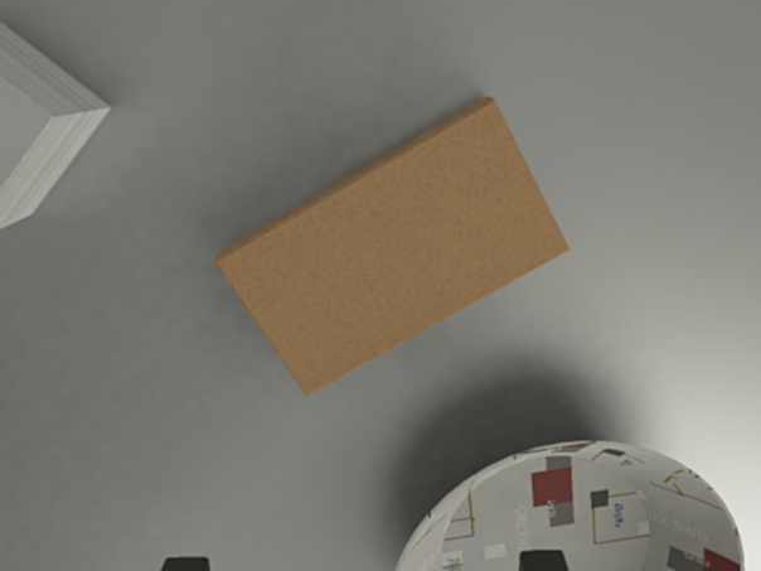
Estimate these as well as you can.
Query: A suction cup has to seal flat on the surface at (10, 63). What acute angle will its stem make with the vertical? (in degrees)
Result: 90
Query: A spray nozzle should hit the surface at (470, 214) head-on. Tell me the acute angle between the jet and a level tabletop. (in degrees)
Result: 90
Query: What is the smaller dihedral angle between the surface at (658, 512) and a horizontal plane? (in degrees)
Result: 50
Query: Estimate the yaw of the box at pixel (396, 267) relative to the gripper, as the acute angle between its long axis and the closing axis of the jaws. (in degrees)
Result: 28
